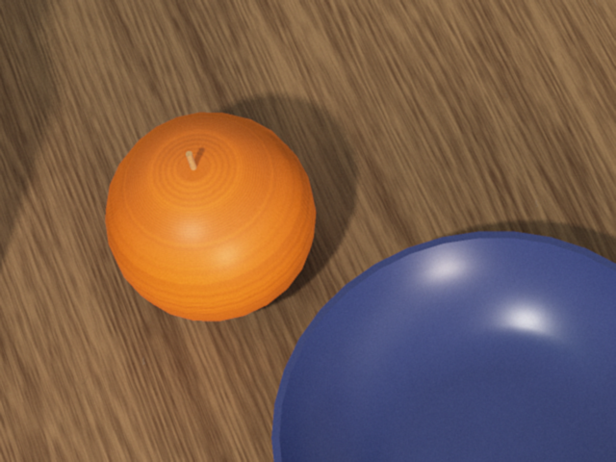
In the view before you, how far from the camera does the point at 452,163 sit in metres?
0.92

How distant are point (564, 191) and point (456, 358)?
8.9 centimetres

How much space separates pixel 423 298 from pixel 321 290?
0.05 meters

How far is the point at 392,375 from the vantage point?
0.87 metres

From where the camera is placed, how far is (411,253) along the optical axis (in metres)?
0.86

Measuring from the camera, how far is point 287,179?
33.60 inches

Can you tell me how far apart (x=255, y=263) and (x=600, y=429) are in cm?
14.8

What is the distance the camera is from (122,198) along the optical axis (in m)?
0.85

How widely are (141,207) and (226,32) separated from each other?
0.487ft

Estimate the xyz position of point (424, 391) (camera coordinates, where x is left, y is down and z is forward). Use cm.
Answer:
(-4.6, 6.3, 86.6)

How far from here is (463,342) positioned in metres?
0.87

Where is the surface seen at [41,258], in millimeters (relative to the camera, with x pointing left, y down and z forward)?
(112, 12, 924)

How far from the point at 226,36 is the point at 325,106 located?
0.06 meters

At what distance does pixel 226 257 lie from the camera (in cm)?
84.0

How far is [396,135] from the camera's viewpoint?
931 mm

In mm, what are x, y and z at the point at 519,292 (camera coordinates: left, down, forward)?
(-84, 24, 869)

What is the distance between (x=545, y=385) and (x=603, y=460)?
3.9cm

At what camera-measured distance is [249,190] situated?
2.764 feet
